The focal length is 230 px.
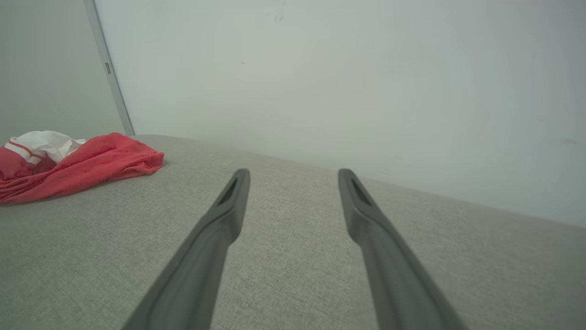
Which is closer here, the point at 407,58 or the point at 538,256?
the point at 538,256

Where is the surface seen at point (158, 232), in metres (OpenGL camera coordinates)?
(-0.144, -0.076, -0.238)

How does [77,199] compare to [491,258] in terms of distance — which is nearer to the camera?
[491,258]

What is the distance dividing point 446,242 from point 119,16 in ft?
3.352

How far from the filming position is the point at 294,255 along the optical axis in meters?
0.210

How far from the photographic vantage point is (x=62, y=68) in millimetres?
682

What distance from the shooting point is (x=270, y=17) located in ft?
1.596

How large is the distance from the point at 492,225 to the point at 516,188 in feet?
0.766

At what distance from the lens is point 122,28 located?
70.8 centimetres

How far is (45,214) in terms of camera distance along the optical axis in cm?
26.5

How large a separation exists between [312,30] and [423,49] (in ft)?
0.704

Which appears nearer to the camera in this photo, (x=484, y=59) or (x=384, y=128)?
(x=484, y=59)

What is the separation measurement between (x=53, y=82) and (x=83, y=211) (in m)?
0.710

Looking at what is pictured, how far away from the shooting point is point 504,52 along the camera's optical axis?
340 mm

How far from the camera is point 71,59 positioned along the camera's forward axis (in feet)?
2.284

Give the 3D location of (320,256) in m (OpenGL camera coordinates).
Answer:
(0.027, -0.089, -0.209)

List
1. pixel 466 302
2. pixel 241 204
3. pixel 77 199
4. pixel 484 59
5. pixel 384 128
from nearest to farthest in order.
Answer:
pixel 241 204
pixel 466 302
pixel 77 199
pixel 484 59
pixel 384 128

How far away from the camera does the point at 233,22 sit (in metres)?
0.530

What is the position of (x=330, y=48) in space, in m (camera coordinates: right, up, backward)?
(0.079, 0.233, -0.456)

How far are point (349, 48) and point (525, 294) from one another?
43.7 centimetres

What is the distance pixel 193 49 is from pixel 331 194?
0.572 meters

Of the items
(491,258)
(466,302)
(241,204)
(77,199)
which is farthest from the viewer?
(77,199)

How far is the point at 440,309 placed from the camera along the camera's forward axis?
0.051 meters
